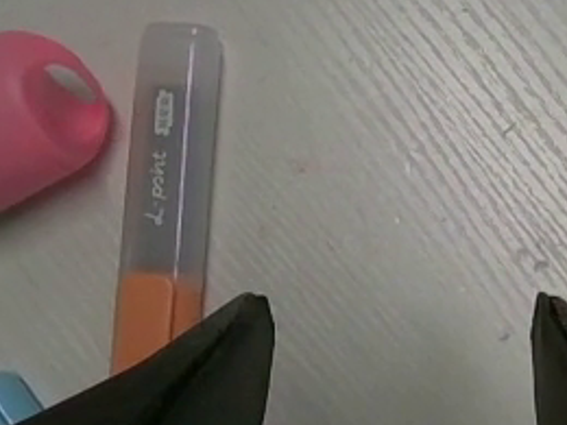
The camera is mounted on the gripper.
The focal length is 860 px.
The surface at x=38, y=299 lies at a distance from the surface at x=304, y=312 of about 7.9 cm.
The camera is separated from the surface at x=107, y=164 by 26.7 cm.
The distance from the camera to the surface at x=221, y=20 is 26.5 cm.
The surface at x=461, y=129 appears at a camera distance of 24.6 cm.
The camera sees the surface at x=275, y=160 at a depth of 25.7 cm.
